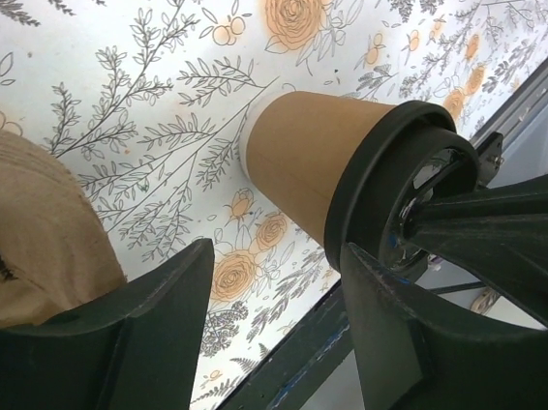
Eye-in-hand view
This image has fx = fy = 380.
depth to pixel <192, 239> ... 0.23 m
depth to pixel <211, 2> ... 0.18 m
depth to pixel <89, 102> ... 0.16 m
